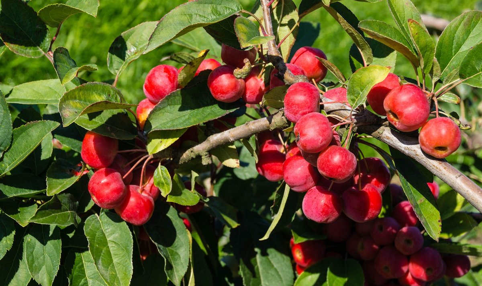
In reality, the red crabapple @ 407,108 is 1.3 in wide.
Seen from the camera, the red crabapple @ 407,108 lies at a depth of 17.9 in.
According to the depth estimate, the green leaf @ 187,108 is 21.4 in from the camera.
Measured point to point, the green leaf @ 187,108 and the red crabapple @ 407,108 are 7.1 in apart.
